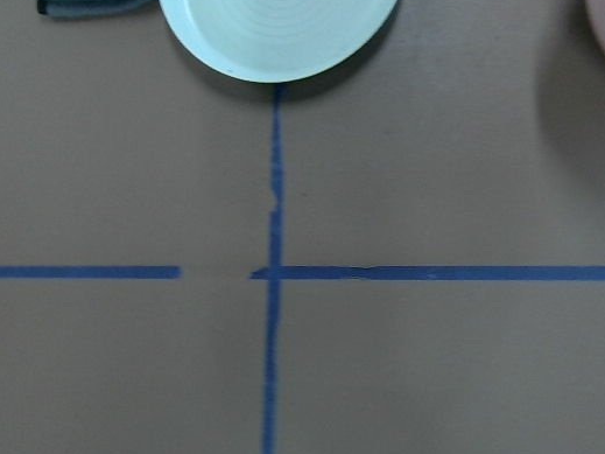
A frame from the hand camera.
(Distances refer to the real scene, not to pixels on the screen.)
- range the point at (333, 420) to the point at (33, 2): 41.0cm
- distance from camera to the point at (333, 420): 37.9cm
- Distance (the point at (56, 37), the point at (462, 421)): 42.9cm
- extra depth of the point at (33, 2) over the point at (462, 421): 8.9cm
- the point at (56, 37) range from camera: 44.6cm
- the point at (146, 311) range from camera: 41.2cm
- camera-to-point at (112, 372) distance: 41.3cm
